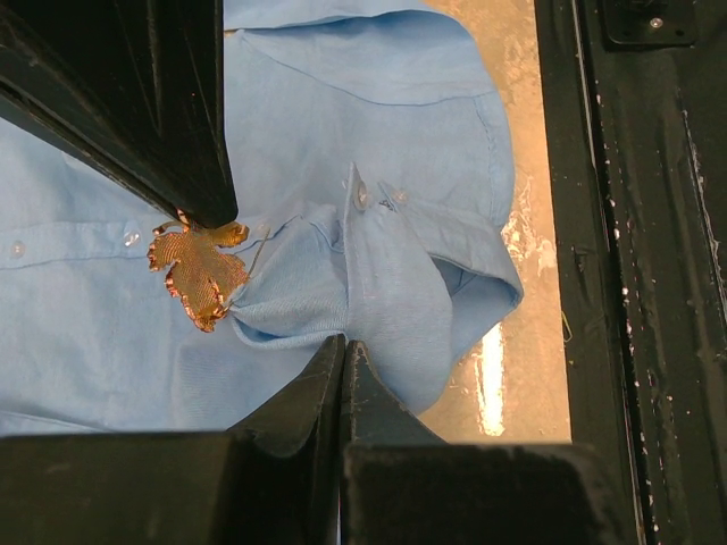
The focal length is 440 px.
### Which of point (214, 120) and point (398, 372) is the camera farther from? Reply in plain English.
Given point (214, 120) and point (398, 372), the farther one from the lens is point (398, 372).

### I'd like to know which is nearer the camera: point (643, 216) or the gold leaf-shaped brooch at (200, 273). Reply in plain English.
Between point (643, 216) and the gold leaf-shaped brooch at (200, 273), the one that comes first in depth is the gold leaf-shaped brooch at (200, 273).

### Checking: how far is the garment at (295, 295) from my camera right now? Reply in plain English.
Seen from the camera, the garment at (295, 295) lies at a depth of 15.3 cm.

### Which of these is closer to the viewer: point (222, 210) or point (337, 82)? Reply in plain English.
In the comparison between point (222, 210) and point (337, 82), the closer to the camera is point (222, 210).

